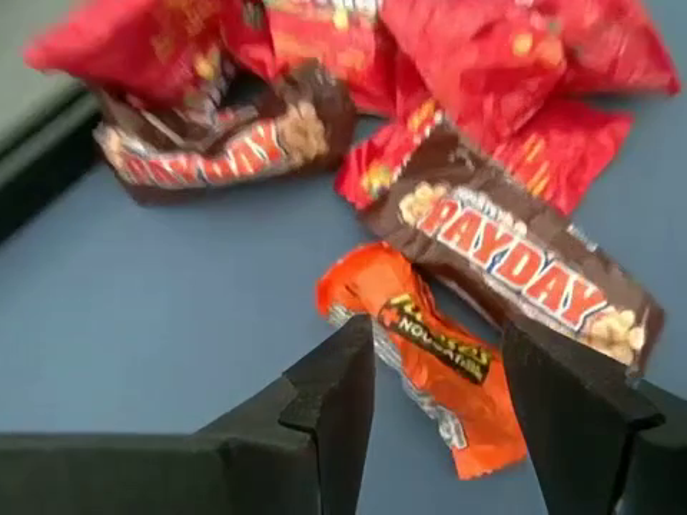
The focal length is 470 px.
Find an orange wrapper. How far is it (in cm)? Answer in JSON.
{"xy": [424, 356], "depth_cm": 11.9}
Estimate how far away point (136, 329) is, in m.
0.147
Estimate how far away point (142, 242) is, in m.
0.158
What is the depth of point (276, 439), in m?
0.055
